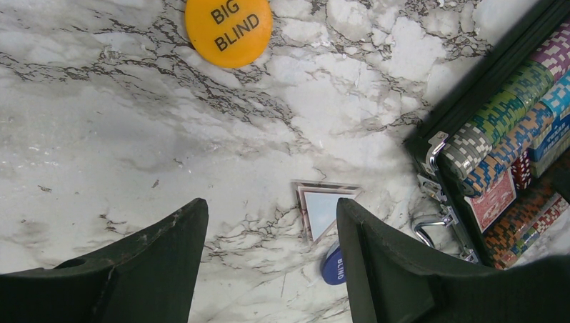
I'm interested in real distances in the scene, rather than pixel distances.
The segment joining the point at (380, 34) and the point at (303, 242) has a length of 18 cm.
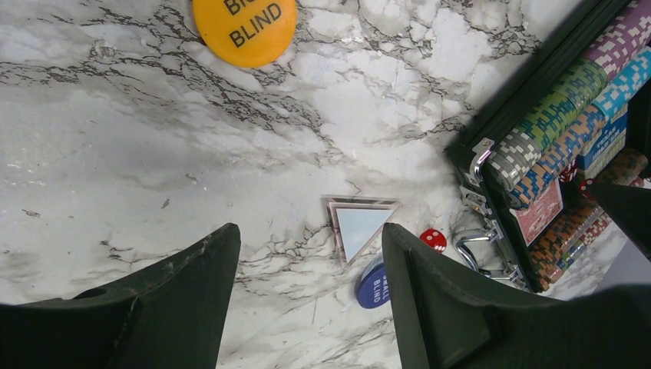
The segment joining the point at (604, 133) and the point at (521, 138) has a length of 16 cm.
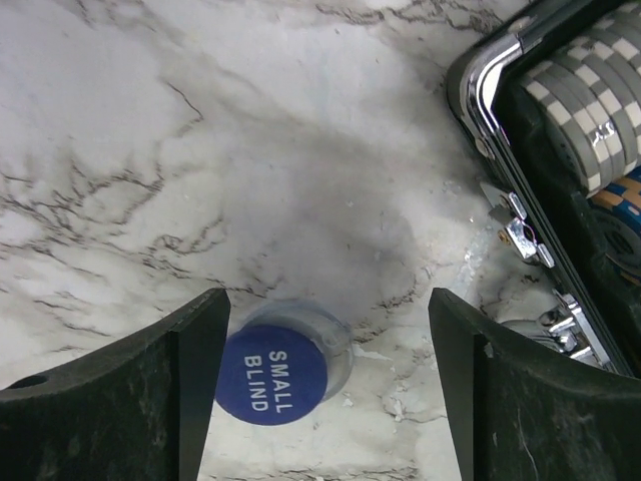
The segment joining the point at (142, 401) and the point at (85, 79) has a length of 11 cm.
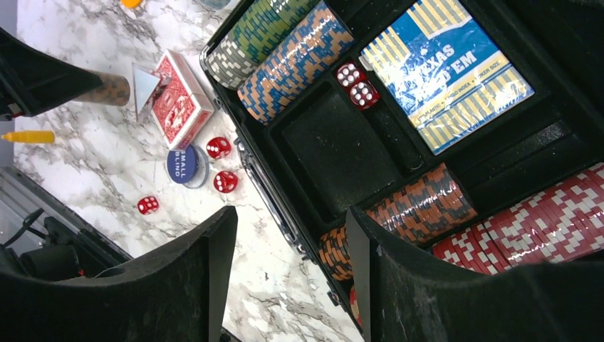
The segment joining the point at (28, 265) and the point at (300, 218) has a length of 44 cm.
